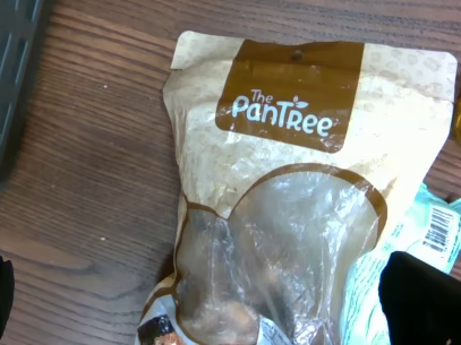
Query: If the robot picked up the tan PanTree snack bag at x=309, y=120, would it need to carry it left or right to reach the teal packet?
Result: right
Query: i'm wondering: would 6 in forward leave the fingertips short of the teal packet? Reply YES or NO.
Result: NO
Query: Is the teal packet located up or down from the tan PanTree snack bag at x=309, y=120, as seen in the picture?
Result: down
